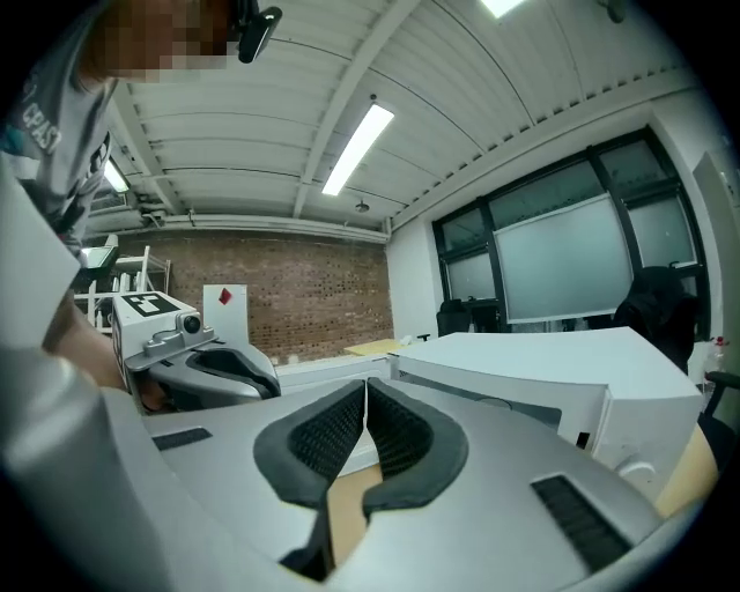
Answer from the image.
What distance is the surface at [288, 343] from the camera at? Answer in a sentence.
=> The camera's distance to the surface at [288, 343] comes out to 262 cm.
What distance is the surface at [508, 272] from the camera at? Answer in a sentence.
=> The camera's distance to the surface at [508, 272] comes out to 201 cm.
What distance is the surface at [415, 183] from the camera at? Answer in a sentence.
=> The camera's distance to the surface at [415, 183] comes out to 236 cm.
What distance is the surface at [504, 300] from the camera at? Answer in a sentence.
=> The camera's distance to the surface at [504, 300] comes out to 202 cm.
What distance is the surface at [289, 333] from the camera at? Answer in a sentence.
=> The camera's distance to the surface at [289, 333] comes out to 265 cm.
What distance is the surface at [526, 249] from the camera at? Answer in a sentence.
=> The camera's distance to the surface at [526, 249] comes out to 177 cm.
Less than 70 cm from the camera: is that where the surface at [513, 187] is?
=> no
